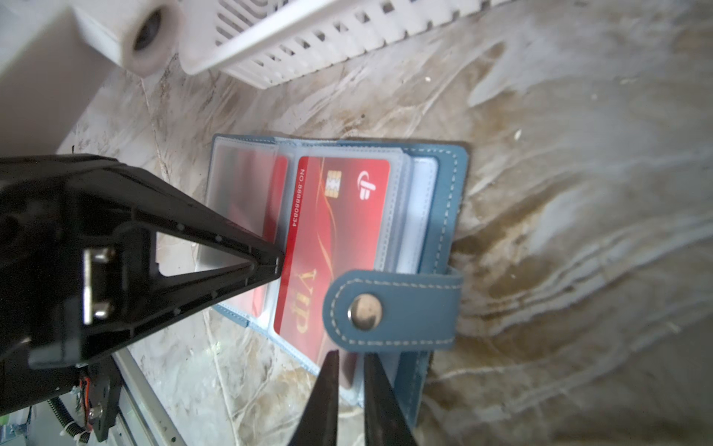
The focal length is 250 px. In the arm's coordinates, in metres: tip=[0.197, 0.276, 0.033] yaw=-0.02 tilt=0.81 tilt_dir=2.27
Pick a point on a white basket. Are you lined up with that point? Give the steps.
White basket: at (243, 38)
Spot straight below the gripper: (357, 358)
Error right in the picture: about -0.029 m
Error up in the picture: about 0.118 m
Picture right, in the arm's axes = (cos(yaw), sin(yaw)) = (cos(-0.02), sin(-0.02)) = (1.000, -0.020)
Picture up, in the arm's axes = (-sin(yaw), cos(yaw)) = (0.020, 1.000)
Move = error right * picture right + error up * picture up = -0.029 * (1.000, -0.020) + 0.118 * (0.020, 1.000) = (-0.027, 0.119) m
New position = tip + move = (0.197, 0.276) + (-0.027, 0.119) = (0.170, 0.395) m
Length of the move = sqrt((-0.027)^2 + 0.119^2) = 0.122 m
Lined up (within 0.02 m)? 0.122 >= 0.02, so no
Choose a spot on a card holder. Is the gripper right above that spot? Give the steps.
Card holder: at (419, 299)
Spot straight below the gripper: (357, 358)
Error right in the picture: about 0.030 m
Error up in the picture: about 0.026 m
Picture right, in the arm's axes = (cos(yaw), sin(yaw)) = (cos(-0.02), sin(-0.02)) = (1.000, -0.020)
Picture up, in the arm's axes = (-sin(yaw), cos(yaw)) = (0.020, 1.000)
Move = error right * picture right + error up * picture up = 0.030 * (1.000, -0.020) + 0.026 * (0.020, 1.000) = (0.031, 0.025) m
New position = tip + move = (0.197, 0.276) + (0.031, 0.025) = (0.228, 0.301) m
Length of the move = sqrt(0.031^2 + 0.025^2) = 0.040 m
Lined up (within 0.02 m)? 0.040 >= 0.02, so no
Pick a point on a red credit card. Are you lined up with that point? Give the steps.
Red credit card: at (340, 186)
Spot straight below the gripper: (357, 358)
Error right in the picture: about -0.006 m
Error up in the picture: about 0.065 m
Picture right, in the arm's axes = (cos(yaw), sin(yaw)) = (cos(-0.02), sin(-0.02)) = (1.000, -0.020)
Picture up, in the arm's axes = (-sin(yaw), cos(yaw)) = (0.020, 1.000)
Move = error right * picture right + error up * picture up = -0.006 * (1.000, -0.020) + 0.065 * (0.020, 1.000) = (-0.005, 0.065) m
New position = tip + move = (0.197, 0.276) + (-0.005, 0.065) = (0.192, 0.341) m
Length of the move = sqrt((-0.005)^2 + 0.065^2) = 0.065 m
Lined up (within 0.02 m)? 0.065 >= 0.02, so no
